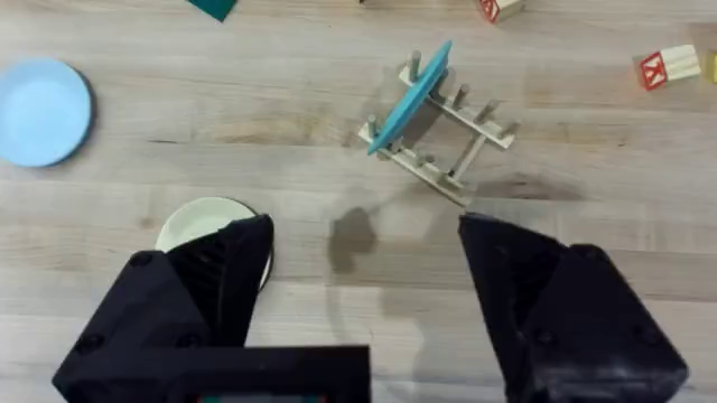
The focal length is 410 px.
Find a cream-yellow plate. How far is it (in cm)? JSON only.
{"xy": [207, 213], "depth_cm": 41.1}
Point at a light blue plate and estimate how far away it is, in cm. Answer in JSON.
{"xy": [46, 100], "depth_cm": 42.7}
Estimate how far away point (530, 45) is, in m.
0.409
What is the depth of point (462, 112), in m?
0.393
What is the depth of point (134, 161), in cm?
42.1
